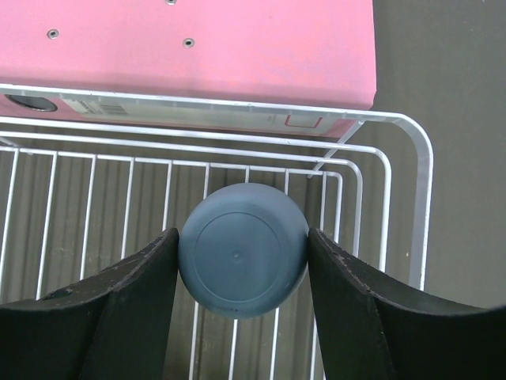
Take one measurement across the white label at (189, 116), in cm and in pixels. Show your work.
Actual span ≈ 18.9 cm
Endpoints: (71, 108), (331, 126)
Apparent span = √((331 − 71)² + (126 − 108)²) = 261 px
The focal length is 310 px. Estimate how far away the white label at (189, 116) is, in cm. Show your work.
Distance from the camera = focal length × actual span ÷ apparent span = 310 × 18.9 ÷ 261 = 22.4 cm
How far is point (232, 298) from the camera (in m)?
0.127
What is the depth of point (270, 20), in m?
0.196
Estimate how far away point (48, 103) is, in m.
0.216
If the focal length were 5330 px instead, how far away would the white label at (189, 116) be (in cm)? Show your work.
Distance from the camera = focal length × actual span ÷ apparent span = 5330 × 18.9 ÷ 261 = 386.0 cm
